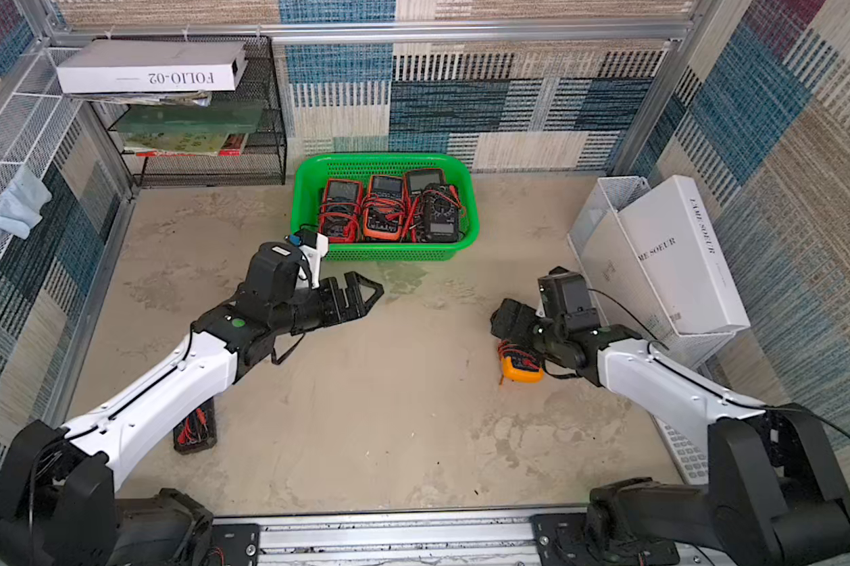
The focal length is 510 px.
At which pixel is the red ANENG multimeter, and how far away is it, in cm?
(419, 180), 108.5 cm
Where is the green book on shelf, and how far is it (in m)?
(165, 127), 0.955 m
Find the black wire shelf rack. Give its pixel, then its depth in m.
(267, 155), 1.034 m
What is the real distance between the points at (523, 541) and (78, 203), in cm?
102.3
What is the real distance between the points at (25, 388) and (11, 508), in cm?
53.8
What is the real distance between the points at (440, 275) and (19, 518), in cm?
79.1
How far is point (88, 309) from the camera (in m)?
1.074
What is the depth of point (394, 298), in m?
1.030
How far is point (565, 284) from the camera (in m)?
0.713
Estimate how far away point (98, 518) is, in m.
0.418
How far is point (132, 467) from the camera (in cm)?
46.8
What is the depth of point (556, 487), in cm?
80.6
